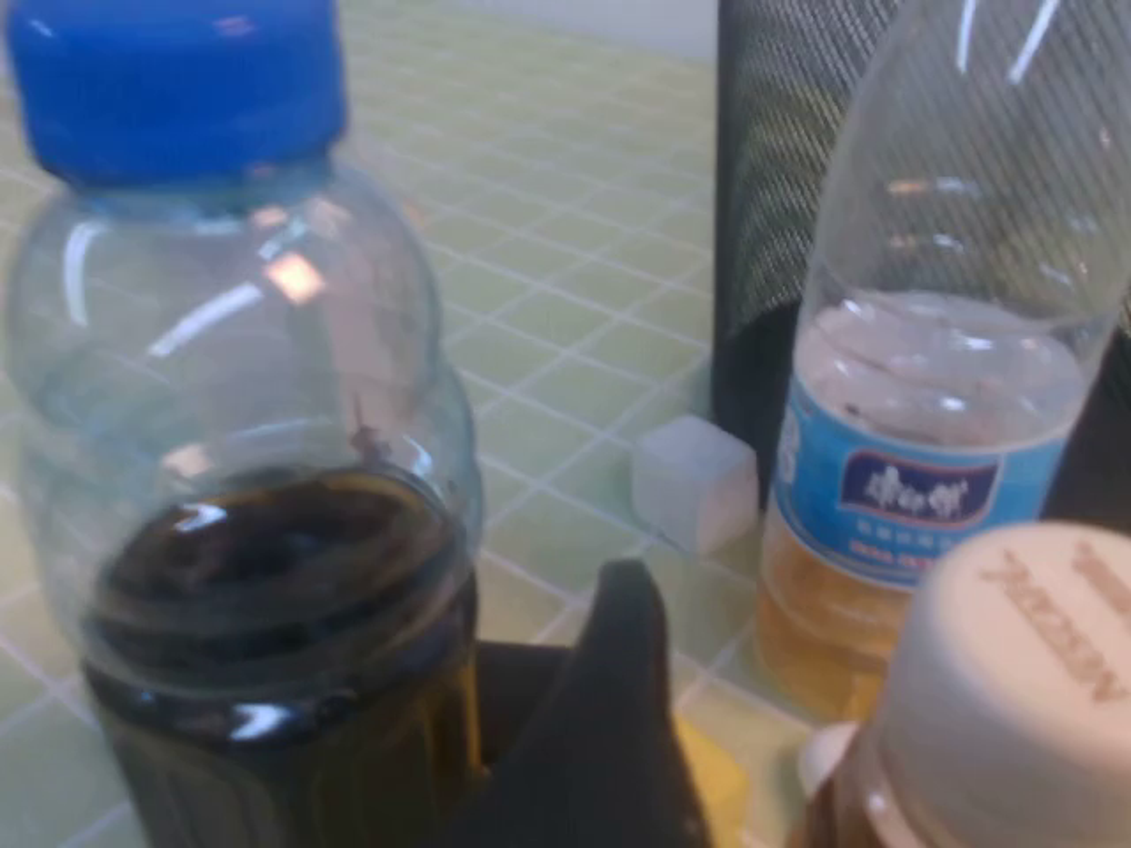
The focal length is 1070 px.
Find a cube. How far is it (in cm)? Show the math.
Position in the image: (693, 472)
Edge pixels: (633, 484), (757, 484)
Apparent size = 757 − 633 = 124 px
True size ≈ 4.9 cm
Distance from the camera = focal length × true size ÷ apparent size = 1070 × 4.9 ÷ 124 = 42.3 cm
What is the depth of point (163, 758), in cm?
19.3
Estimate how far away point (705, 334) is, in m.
0.559
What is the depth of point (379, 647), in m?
0.191
